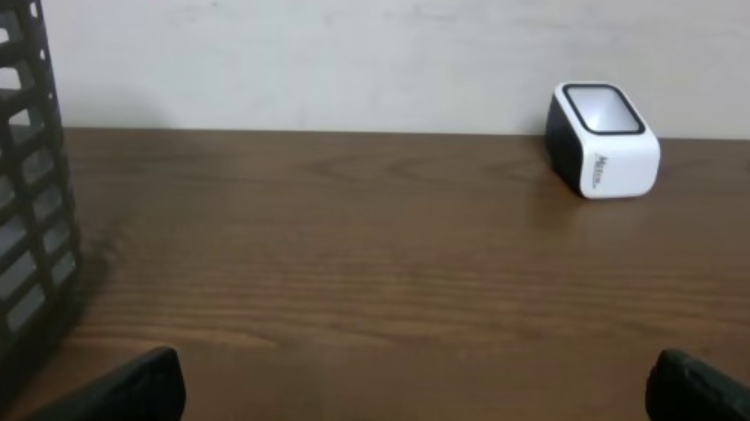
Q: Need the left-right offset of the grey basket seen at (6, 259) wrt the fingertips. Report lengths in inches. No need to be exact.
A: 8 inches to the left.
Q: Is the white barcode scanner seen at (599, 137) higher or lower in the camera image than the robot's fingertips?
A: Higher.
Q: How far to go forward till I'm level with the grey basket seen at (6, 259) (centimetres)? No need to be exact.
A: 13 centimetres.
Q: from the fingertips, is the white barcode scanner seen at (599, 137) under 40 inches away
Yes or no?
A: Yes.
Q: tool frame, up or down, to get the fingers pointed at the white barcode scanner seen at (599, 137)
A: Down.
